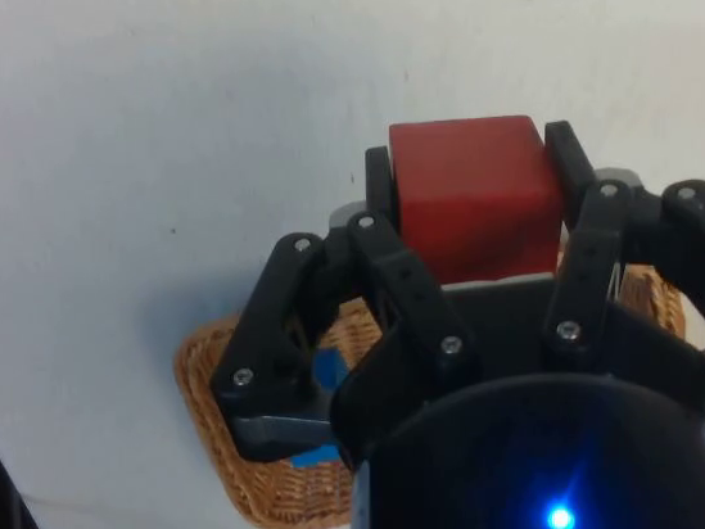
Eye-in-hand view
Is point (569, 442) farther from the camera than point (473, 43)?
No

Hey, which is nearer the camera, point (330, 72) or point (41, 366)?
Point (330, 72)

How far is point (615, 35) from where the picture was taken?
0.411 meters

